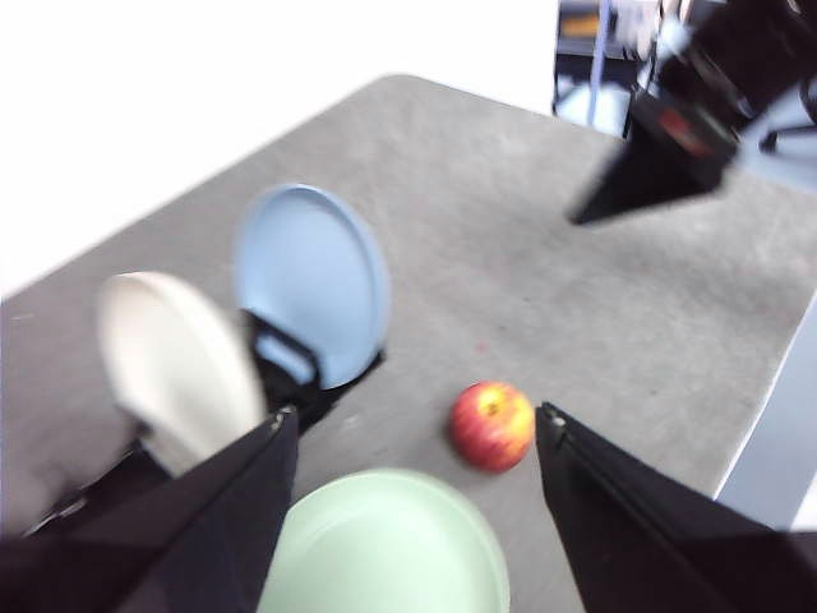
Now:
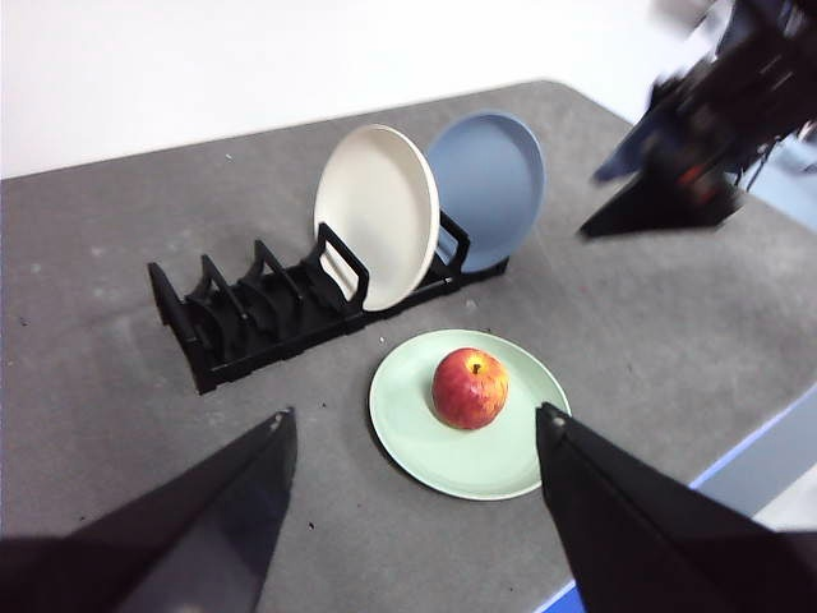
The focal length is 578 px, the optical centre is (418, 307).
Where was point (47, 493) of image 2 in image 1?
out of view
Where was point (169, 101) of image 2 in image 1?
out of view
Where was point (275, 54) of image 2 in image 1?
[31, 178]
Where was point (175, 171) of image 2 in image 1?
out of view
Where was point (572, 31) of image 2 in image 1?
[393, 15]
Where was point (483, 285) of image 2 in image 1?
[361, 388]
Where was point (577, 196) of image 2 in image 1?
[449, 217]
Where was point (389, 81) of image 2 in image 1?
[197, 149]
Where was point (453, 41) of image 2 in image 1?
[255, 78]
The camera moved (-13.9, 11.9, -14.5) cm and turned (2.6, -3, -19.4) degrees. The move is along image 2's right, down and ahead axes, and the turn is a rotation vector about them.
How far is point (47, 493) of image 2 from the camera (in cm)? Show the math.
In image 1: out of view, so can't triangulate
Depth ≈ 48.0 cm
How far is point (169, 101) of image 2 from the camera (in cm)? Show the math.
In image 1: out of view, so can't triangulate
Depth ≈ 83.0 cm
